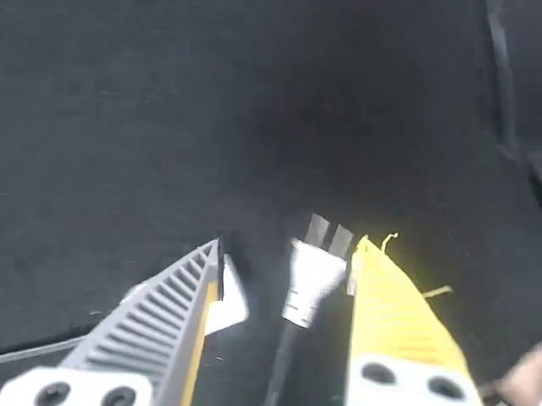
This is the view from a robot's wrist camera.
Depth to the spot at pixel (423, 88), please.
20.0 cm

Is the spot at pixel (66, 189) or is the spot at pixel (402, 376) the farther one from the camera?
The spot at pixel (66, 189)

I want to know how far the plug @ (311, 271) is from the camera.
20.2 cm

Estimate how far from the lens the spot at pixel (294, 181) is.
19.9 cm

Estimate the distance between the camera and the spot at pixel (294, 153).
19.8 cm

